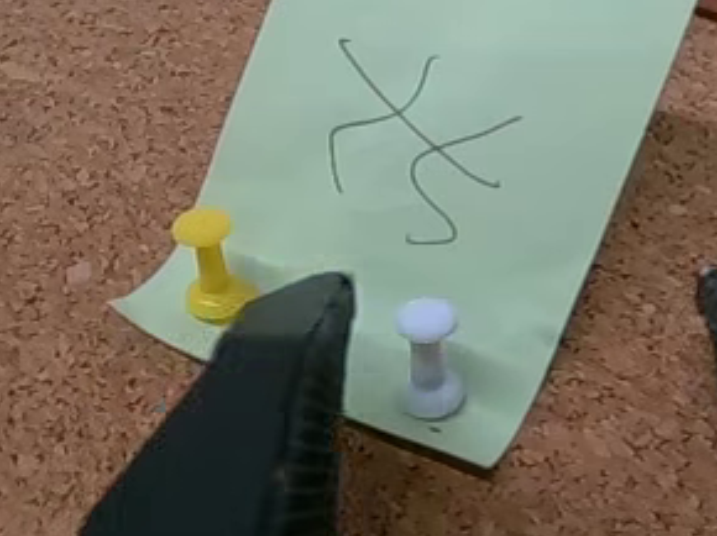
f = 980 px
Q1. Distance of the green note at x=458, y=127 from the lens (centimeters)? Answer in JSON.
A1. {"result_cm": 11.9}

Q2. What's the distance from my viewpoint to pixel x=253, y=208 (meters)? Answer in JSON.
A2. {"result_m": 0.125}

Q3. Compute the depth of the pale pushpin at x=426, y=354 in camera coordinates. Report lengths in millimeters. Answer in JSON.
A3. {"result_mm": 105}

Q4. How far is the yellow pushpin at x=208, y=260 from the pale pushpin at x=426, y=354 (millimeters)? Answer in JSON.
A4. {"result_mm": 28}

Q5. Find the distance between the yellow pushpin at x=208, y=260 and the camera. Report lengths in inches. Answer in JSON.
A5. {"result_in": 4.5}

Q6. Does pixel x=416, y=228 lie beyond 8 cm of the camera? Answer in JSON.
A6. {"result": true}

